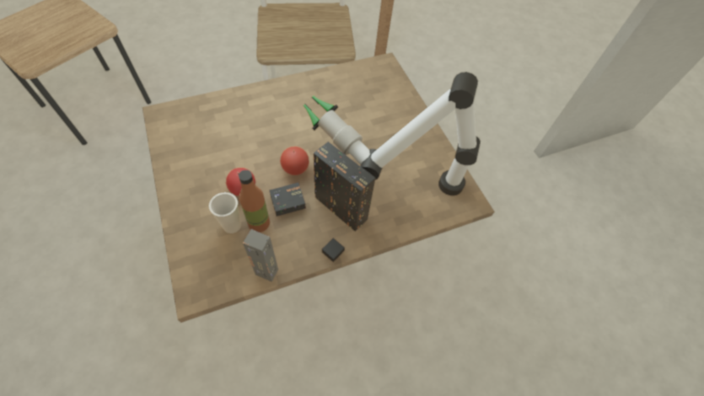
- Depth reading at the cup at pixel (224,207) in inches? Roughly is fine. Reply in plain English.
- 42 in or so.
- Q: distance between the box at pixel (287,199) and the bottle at pixel (253,203) in inches? Roughly is fine. Reply in plain English.
- 6 in or so.
- If I drew a straight line from the spot at (574,82) to the cup at pixel (224,207), how long would it be in inches? Roughly is fine. Reply in plain English.
- roughly 91 in
- I'd like to know which is nearer the camera: the spot at (574,82) or the bottle at pixel (253,203). Reply in plain English.
- the bottle at pixel (253,203)
- In three-dimensional space, how far apart are the spot at (446,187) and the spot at (292,154) in inches? Roughly is fine. Reply in plain English.
- ~18 in
- Tell me how far it is between the spot at (332,369) and the spot at (336,216). Report lengths in inches. Roughly is fine. Reply in plain English.
- Straight line: 29 in.
